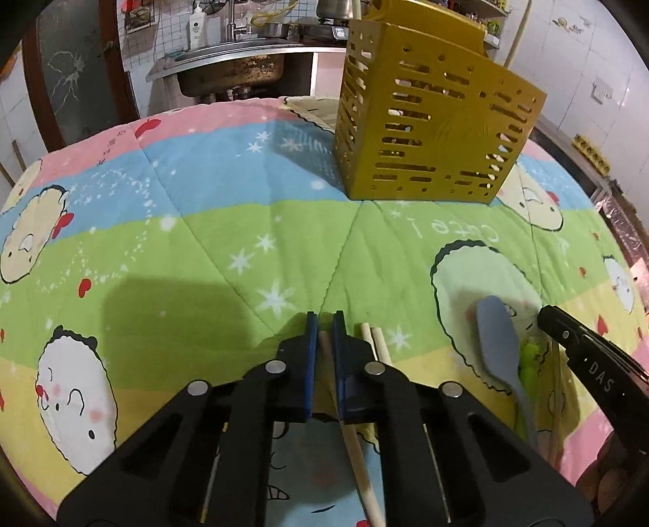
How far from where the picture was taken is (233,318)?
0.12 m

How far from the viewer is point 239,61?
2.158 feet

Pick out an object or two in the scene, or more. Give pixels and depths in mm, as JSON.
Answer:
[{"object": "wooden chopstick", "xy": [357, 457], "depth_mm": 83}, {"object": "quilt", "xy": [203, 242], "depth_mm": 144}]

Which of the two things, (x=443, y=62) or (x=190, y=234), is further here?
(x=190, y=234)

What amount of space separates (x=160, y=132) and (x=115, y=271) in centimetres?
18.1

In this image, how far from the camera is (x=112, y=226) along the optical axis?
0.14 metres

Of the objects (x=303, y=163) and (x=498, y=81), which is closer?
(x=498, y=81)

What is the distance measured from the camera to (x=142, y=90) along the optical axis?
0.82m

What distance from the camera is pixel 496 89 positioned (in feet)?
0.36

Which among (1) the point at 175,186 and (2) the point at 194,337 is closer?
(2) the point at 194,337

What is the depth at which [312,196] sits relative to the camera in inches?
6.88

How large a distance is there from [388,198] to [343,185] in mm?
37

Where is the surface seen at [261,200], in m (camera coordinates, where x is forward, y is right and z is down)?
(0.167, -0.044, -0.040)

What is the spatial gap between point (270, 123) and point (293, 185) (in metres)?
0.10

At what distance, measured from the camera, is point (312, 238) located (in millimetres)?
153

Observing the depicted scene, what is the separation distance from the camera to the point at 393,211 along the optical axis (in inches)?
6.94

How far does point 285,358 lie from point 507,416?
13.4 centimetres

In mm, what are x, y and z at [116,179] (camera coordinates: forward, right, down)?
(170, -200, -76)
